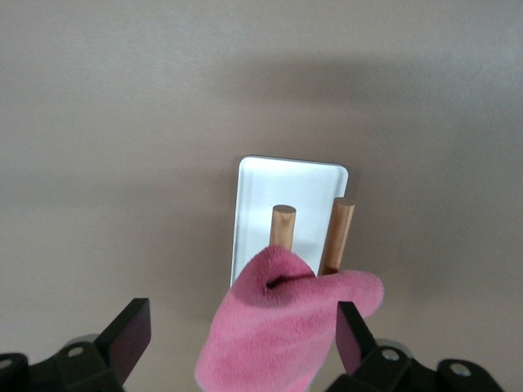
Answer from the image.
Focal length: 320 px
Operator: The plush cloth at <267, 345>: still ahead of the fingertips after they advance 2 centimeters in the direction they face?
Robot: yes
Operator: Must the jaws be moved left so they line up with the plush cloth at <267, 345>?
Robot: no
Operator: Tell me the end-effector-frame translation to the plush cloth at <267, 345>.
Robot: 1.3 centimeters right, 3.6 centimeters down and 3.8 centimeters forward
